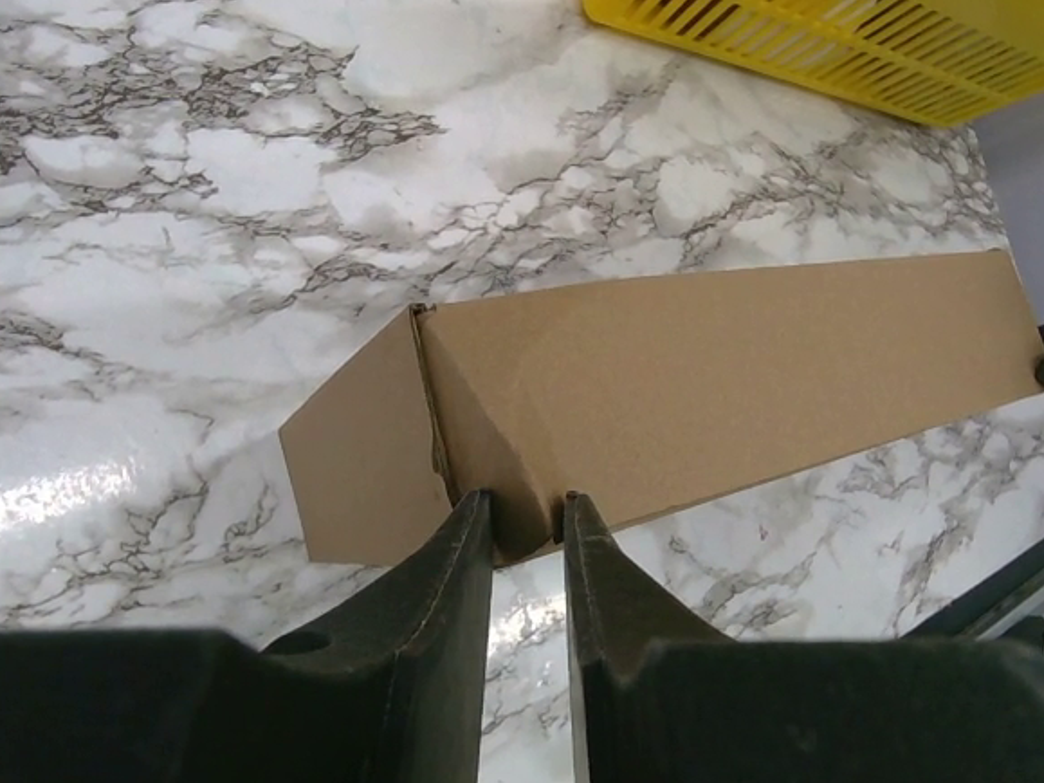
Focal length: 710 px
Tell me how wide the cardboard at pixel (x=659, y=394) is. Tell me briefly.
Around 60 millimetres across.
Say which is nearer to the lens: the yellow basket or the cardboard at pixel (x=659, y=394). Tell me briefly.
The cardboard, it seems.
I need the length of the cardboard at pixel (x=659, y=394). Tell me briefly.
Somewhere around 310 millimetres.
